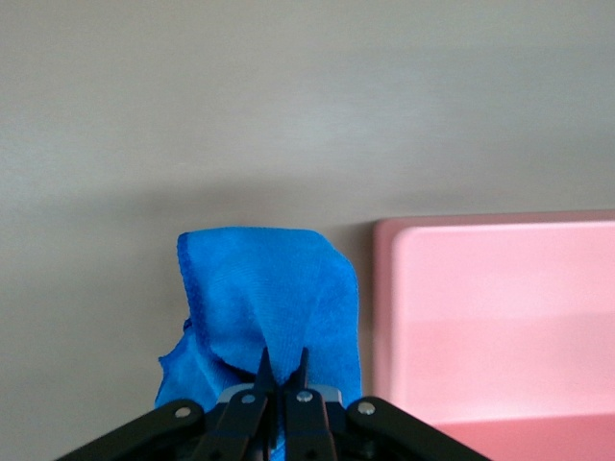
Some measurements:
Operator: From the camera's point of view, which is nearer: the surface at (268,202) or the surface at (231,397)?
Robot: the surface at (231,397)
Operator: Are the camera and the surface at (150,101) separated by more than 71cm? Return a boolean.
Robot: false
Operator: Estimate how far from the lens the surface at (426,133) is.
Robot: ~34.1cm
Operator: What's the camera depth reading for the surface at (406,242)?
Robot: ~35.8cm
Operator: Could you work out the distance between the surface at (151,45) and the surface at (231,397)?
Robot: ~31.0cm
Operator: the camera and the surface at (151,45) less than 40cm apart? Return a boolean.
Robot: true
